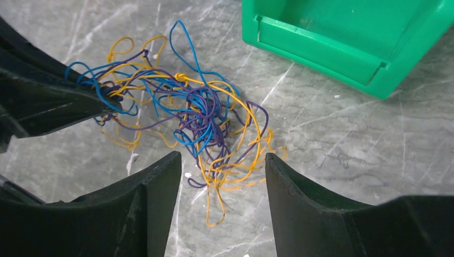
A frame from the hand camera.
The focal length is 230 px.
Q1. How much lateral travel brings the tool tip in line with the green bin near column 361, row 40?
A1. right by 11.3 cm

Q2. What distance along the pointing axis separates the jaws from the green bin?
A2. 9.6 cm

